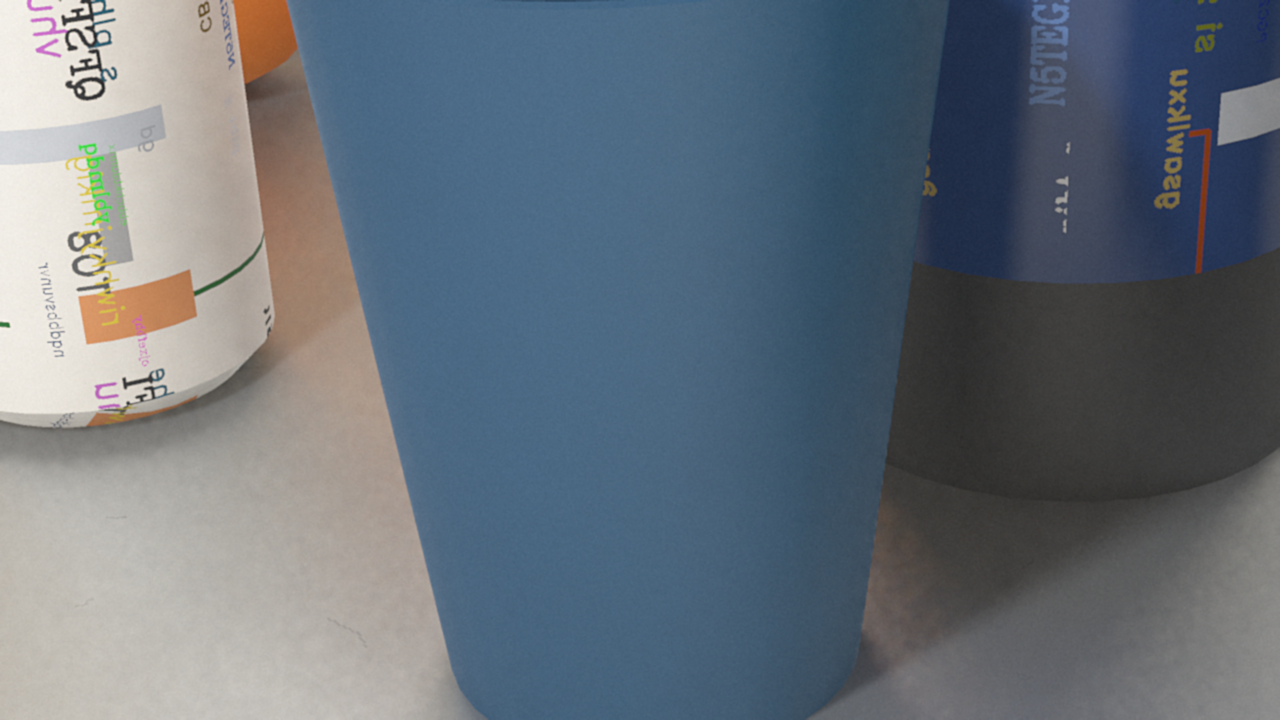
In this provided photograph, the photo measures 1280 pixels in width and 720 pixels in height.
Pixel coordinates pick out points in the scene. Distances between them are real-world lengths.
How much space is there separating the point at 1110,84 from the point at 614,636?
0.12 metres

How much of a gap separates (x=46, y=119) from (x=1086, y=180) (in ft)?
0.57

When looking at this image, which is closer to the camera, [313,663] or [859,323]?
[859,323]

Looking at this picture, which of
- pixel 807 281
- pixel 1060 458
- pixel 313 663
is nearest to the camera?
pixel 807 281

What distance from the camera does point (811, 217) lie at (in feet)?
0.87

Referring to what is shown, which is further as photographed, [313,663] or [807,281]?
[313,663]

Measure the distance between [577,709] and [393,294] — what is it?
65 mm

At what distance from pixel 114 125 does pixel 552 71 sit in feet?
0.50

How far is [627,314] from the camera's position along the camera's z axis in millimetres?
265

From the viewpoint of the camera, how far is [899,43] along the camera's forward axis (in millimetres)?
263

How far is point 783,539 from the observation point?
0.952 feet

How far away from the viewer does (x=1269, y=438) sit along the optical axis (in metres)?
0.37

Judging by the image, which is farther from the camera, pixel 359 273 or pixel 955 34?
pixel 955 34

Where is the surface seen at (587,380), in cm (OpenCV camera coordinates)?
(-0.7, 0.3, 27.1)

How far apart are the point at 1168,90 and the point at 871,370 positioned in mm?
79

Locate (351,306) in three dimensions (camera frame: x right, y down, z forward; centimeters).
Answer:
(-6.0, -1.1, 44.9)

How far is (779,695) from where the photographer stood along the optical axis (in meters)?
0.30

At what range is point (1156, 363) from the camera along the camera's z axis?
0.35 metres

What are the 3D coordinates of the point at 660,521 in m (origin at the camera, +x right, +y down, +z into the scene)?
(0.003, 0.021, 0.282)

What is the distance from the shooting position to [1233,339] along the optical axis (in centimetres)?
35.7

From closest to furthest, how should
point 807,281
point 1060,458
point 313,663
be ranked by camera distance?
point 807,281 < point 313,663 < point 1060,458

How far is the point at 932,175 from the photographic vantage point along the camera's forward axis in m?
0.35
